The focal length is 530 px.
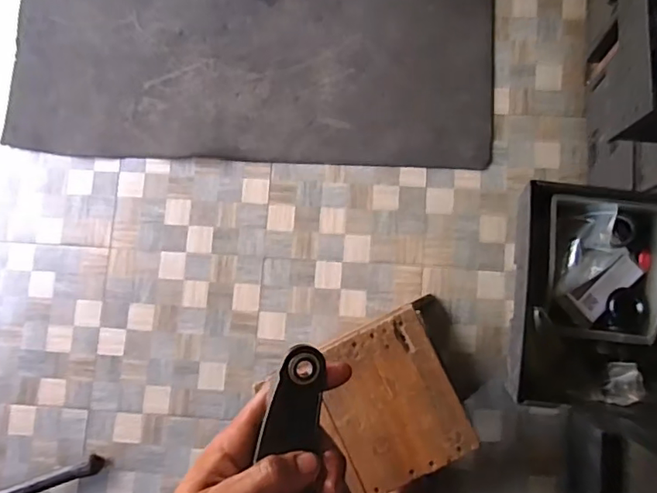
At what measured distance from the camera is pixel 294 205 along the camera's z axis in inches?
53.17

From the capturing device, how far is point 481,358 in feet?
4.14

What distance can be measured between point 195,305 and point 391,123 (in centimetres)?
66.6

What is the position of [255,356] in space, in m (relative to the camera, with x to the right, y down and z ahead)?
(-0.172, 0.264, 1.328)

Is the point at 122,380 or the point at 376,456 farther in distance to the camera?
the point at 122,380

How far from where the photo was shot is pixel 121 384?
138.4 centimetres

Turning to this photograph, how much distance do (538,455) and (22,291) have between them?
133.9 cm

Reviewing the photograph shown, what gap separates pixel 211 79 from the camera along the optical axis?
54.87 inches

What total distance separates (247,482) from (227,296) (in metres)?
1.07

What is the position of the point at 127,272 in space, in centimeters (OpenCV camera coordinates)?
(-49.9, 6.1, 139.8)

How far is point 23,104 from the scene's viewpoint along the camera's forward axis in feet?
4.80

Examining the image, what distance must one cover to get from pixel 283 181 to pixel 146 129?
15.00 inches

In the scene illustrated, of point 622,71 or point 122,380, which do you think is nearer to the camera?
point 622,71

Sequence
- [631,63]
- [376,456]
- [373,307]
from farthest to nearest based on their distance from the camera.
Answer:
[373,307] > [376,456] > [631,63]

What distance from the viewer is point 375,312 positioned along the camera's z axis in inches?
51.33

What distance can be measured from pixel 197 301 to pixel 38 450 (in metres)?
0.52

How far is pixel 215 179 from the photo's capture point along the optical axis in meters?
1.39

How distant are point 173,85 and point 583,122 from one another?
1.05m

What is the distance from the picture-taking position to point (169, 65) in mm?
1422

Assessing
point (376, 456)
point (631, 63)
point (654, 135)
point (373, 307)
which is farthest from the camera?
point (373, 307)

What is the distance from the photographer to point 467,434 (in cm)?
86.2

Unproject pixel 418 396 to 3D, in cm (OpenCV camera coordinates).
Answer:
(15.3, 24.7, 88.0)

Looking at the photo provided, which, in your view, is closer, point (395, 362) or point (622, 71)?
point (622, 71)
